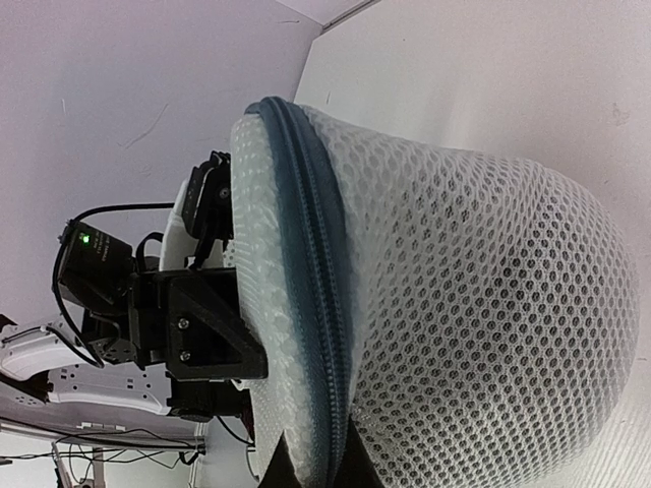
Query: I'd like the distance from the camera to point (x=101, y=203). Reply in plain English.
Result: I'd estimate 57.3 cm.
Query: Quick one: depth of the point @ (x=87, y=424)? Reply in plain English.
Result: The point @ (x=87, y=424) sits about 60.6 cm away.
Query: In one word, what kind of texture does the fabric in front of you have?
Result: Mesh
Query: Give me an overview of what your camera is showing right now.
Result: A rounded white mesh bag with a blue-grey zipper fills much of the view, with the tips of dark gripper fingers at the bottom edge. To the left is another robot arm with black and white parts, a small green light and black cables. Behind them are plain pale surfaces, with some loose cables at the lower left.
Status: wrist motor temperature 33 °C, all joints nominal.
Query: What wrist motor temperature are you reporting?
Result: My wrist motor temperature is 33 °C.
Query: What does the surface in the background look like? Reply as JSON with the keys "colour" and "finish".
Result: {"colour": "white", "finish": "plain"}
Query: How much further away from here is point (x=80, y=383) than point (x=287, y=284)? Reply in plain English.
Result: I'd say 31.9 cm.
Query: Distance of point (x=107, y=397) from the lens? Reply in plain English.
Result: 41.3 cm.
